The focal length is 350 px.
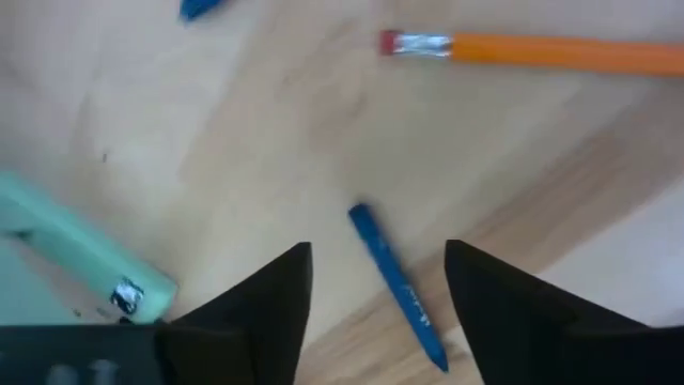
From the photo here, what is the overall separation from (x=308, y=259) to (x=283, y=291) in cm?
2.3

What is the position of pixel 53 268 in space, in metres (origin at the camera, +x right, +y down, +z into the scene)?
(-0.117, 0.029, 0.137)

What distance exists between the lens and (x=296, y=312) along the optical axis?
8.5 cm

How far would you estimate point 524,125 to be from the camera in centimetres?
10.5

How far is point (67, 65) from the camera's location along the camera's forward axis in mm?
124

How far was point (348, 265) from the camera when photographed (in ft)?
0.463

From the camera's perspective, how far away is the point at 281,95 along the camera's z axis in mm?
115

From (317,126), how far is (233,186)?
4.3cm

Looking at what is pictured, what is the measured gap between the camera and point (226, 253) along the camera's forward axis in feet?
0.493

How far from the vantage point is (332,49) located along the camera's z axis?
0.106m

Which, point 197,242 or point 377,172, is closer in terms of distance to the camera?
point 377,172

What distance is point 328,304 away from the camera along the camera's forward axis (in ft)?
0.501

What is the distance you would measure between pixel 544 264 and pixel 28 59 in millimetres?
203

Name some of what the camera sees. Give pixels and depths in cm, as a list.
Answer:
- blue crayon [398,283]: 13.8 cm

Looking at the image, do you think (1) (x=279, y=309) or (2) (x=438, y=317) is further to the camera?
(2) (x=438, y=317)

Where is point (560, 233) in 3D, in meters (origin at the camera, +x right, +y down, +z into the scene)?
(0.074, 0.013, 0.118)

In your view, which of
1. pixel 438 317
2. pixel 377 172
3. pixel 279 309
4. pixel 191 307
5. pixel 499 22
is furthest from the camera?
pixel 191 307

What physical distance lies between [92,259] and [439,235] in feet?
0.484
